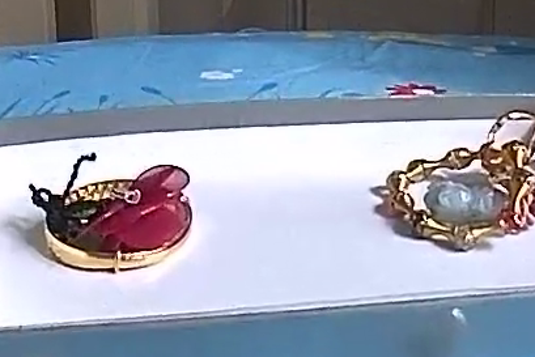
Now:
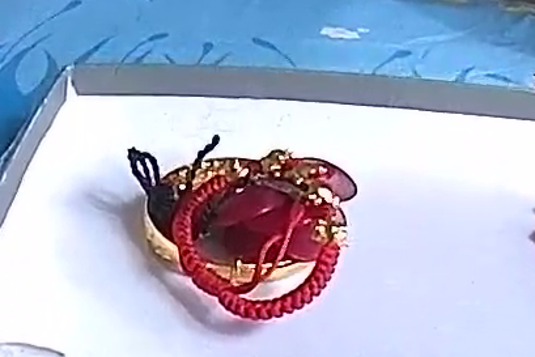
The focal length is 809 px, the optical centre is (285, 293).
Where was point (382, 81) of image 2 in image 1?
[251, 106]
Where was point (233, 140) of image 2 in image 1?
[116, 161]
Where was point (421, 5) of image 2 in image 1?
[291, 45]
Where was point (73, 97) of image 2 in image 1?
out of view
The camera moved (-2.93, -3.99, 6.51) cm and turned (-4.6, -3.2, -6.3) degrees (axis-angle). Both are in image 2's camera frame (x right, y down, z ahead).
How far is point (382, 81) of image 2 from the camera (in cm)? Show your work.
Same point in image 1: (251, 106)
Lens distortion: too large to triangulate
Estimated depth ≈ 30.9 cm
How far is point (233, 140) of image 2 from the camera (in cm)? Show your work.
Same point in image 1: (116, 161)
Lens distortion: small
Corrected for the turn = (116, 161) rotated by (4.6, 3.2, 6.3) degrees = (179, 79)
Disparity in y = 79 - 140 = -61 px
Pixels from centre = 79 - 293 = -214 px
Depth = (focal length · move down - pixels from centre · move ahead) / disparity = (809 · (-3.99) - (-214) · 6.51) / (-61) = (-3227.91 - (-1393.14)) / (-61) = -1834.77 / (-61) = 30.1 cm
